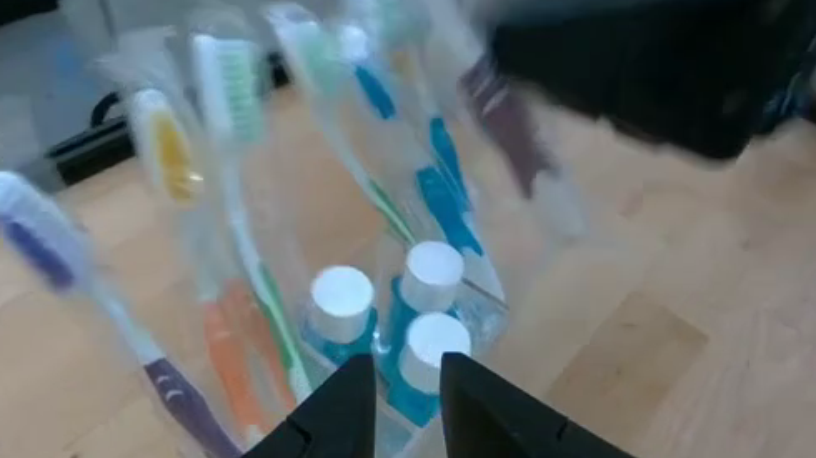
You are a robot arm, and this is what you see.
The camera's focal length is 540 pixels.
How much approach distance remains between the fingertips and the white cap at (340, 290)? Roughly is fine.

4 in

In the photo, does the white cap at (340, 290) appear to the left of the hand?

Yes

